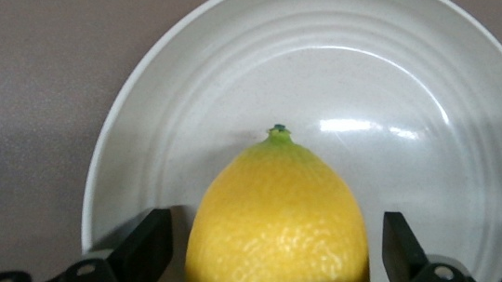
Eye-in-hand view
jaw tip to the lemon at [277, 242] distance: 2.6 inches
